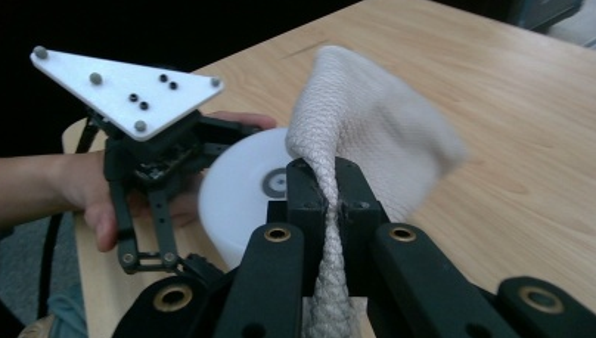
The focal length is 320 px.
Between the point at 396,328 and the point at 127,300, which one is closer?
the point at 396,328

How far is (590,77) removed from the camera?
0.354 m

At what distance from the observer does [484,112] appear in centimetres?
33.8

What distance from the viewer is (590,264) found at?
0.223 meters

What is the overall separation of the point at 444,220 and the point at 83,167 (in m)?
0.287

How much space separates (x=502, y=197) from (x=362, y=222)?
248 millimetres

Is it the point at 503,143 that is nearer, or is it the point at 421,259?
the point at 421,259

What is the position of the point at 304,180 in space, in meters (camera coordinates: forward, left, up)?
(0.090, -0.002, -0.003)

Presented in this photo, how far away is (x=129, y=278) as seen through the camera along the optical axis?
266mm

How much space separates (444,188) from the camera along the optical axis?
0.282m

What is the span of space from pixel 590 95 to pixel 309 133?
0.388 metres

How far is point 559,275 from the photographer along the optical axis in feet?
0.726

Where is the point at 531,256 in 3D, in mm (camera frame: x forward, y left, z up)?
(232, -169, -63)

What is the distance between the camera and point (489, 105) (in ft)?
1.133

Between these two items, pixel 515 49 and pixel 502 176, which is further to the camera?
pixel 515 49

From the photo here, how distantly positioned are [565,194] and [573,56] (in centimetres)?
22.5

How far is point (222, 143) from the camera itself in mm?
246

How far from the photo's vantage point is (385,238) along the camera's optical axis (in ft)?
0.229

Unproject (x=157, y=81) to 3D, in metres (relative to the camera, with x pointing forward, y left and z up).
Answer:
(0.180, 0.080, 0.050)

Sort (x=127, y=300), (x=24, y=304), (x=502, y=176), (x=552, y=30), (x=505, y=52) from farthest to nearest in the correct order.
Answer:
(x=552, y=30) → (x=24, y=304) → (x=505, y=52) → (x=502, y=176) → (x=127, y=300)

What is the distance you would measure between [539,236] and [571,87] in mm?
209

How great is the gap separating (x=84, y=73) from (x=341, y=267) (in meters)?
0.166

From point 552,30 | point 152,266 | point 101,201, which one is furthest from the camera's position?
point 552,30
